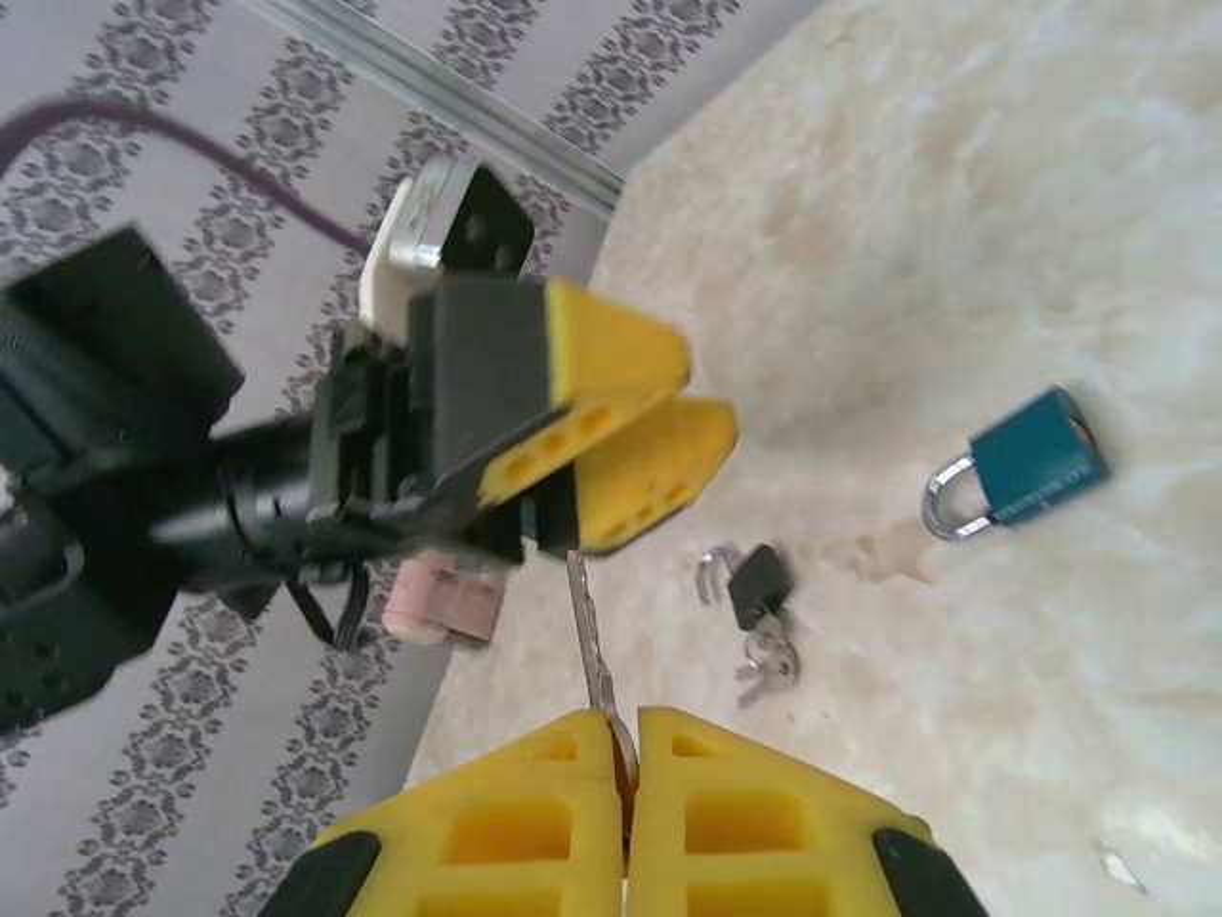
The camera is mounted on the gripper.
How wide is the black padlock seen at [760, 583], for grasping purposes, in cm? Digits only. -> 3.2
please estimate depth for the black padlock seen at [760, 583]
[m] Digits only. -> 0.345
